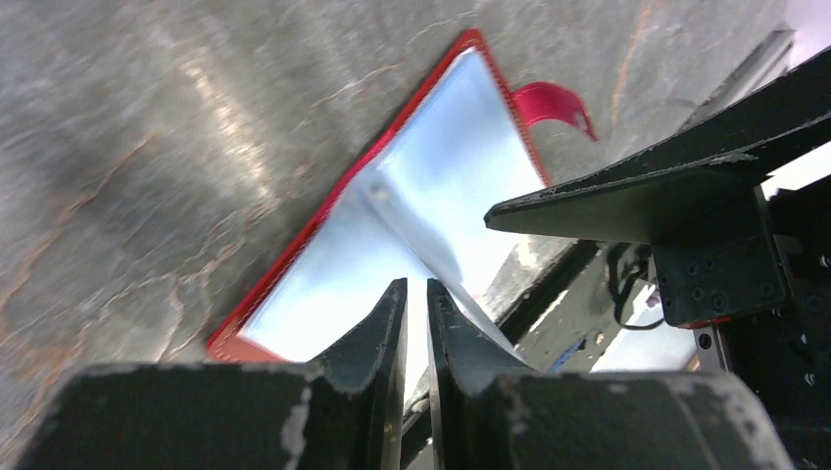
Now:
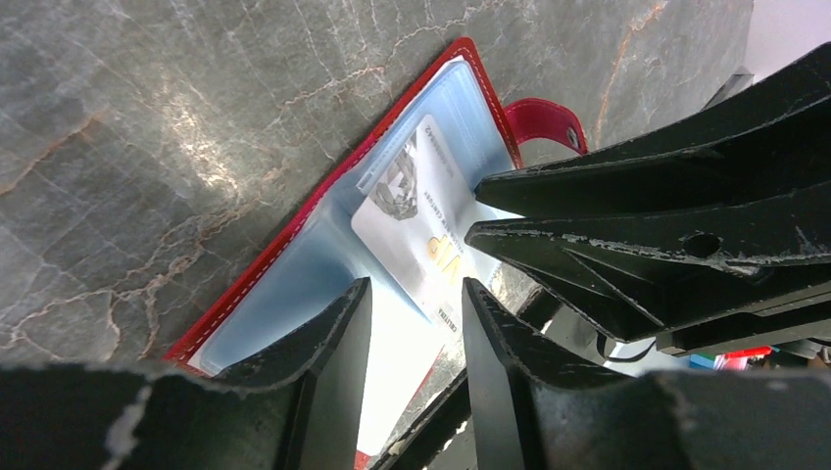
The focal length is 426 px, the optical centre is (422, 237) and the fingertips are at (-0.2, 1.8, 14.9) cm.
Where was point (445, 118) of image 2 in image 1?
[460, 106]
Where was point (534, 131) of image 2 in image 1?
[544, 113]
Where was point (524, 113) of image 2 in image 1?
[534, 96]
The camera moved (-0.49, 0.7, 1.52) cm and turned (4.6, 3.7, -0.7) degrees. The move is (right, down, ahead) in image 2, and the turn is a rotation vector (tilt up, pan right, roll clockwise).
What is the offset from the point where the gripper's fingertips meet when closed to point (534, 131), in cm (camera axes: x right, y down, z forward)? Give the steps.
Same point in image 1: (544, 113)
Lens distortion: small
Corrected for the turn = (544, 113) rotated by (-4.6, -3.7, 0.7) degrees = (514, 152)
Disparity in y = 152 - 131 = 21 px
Pixels from centre = 152 - 237 = -85 px
Depth = (focal length * move down - pixels from centre * move ahead) / disparity = (426 * 0.7 - (-85) * 1.52) / 21 = (298.2 - (-129.2)) / 21 = 427.4 / 21 = 20.4 cm
Right of the camera = (x - centre x) * depth / focal length = (534 - 422) * 20.4 / 426 = 5.4 cm
Down from the camera = (y - centre y) * depth / focal length = (131 - 237) * 20.4 / 426 = -5.1 cm
From the fingertips = (right, down, depth) - fingertips = (5.4, -5.1, 20.4) - (-0.2, 1.8, 14.9) = (5.6, -6.9, 5.5) cm
Would the fingertips close on that exact spot? no
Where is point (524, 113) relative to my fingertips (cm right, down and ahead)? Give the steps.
Same point in image 1: (534, 96)
Lens distortion: small
Corrected for the turn = (534, 96) rotated by (-4.6, -3.7, 0.7) degrees = (504, 136)
Disparity in y = 136 - 113 = 23 px
Pixels from centre = 136 - 237 = -101 px
Depth = (focal length * move down - pixels from centre * move ahead) / disparity = (426 * 0.7 - (-101) * 1.52) / 23 = (298.2 - (-153.52)) / 23 = 451.72 / 23 = 19.6 cm
Right of the camera = (x - centre x) * depth / focal length = (524 - 422) * 19.6 / 426 = 4.7 cm
Down from the camera = (y - centre y) * depth / focal length = (113 - 237) * 19.6 / 426 = -5.7 cm
From the fingertips = (right, down, depth) - fingertips = (4.7, -5.7, 19.6) - (-0.2, 1.8, 14.9) = (4.9, -7.5, 4.7) cm
Would the fingertips close on that exact spot? no
